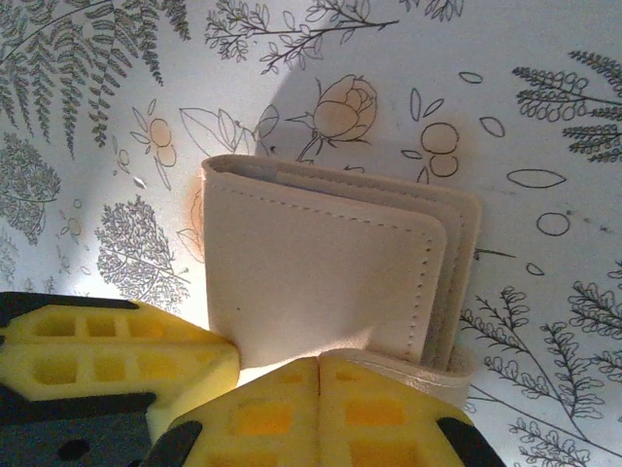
<question>the card holder how wide
Tell me briefly.</question>
<answer>The width across the card holder works out to 4.7 centimetres.</answer>
